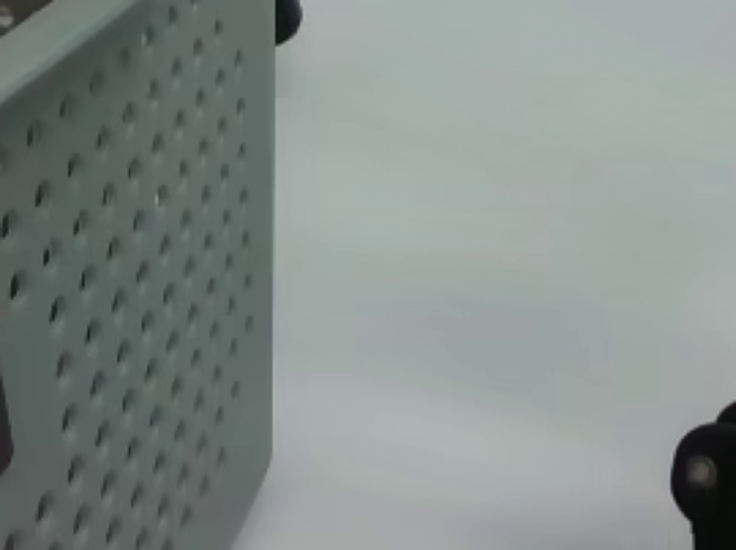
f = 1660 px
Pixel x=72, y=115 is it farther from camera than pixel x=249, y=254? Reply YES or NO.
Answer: NO
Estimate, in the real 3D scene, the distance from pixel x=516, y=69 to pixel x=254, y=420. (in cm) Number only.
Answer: 26.4
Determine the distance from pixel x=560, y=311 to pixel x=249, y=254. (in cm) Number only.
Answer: 13.6
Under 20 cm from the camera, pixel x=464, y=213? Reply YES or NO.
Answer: NO
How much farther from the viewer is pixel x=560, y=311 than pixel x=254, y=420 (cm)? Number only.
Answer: 8.8
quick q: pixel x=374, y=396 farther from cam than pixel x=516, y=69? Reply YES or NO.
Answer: NO
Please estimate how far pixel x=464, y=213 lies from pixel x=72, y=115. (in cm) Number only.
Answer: 26.3
